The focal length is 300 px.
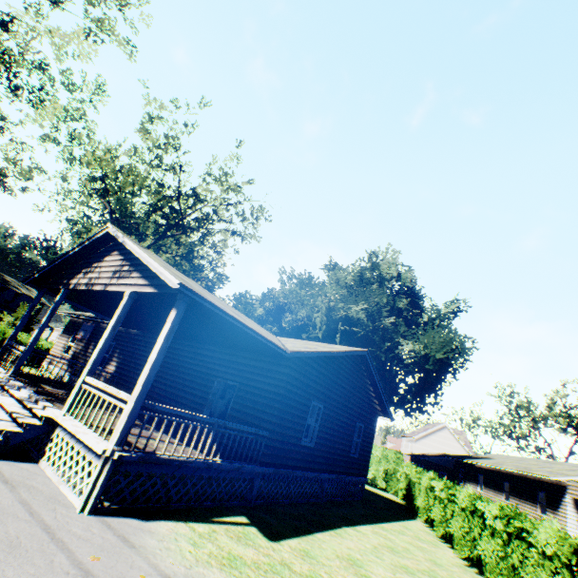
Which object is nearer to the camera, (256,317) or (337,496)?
(337,496)

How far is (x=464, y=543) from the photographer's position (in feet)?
36.5

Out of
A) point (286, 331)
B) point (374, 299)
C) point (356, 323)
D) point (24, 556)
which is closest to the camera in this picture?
point (24, 556)

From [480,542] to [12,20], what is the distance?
28770mm

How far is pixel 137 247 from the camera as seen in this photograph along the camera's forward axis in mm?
8205

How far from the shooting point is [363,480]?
1641cm

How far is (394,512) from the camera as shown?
15.7m

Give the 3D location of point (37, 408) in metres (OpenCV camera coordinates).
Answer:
(-6.35, 3.03, 7.52)

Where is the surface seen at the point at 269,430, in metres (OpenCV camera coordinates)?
(-0.64, 4.60, 9.77)

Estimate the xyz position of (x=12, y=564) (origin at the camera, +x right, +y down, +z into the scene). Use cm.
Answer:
(-347, 346, 370)

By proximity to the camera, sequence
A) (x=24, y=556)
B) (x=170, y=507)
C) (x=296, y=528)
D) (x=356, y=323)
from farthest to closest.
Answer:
(x=356, y=323) → (x=296, y=528) → (x=170, y=507) → (x=24, y=556)

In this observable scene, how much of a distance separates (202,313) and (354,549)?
7732mm

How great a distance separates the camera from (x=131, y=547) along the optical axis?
4909 mm

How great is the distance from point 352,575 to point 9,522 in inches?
263

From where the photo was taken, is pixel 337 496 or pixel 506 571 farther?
pixel 337 496

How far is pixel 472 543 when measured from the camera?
1025 centimetres

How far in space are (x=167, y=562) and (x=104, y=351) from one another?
16.7 feet

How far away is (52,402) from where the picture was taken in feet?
28.7

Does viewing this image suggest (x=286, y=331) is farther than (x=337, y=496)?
Yes

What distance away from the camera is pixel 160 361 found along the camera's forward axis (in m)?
6.55

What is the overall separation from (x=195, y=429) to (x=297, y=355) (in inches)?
201

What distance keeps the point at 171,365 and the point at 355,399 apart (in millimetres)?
8994

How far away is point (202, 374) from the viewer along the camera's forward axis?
12.5 meters
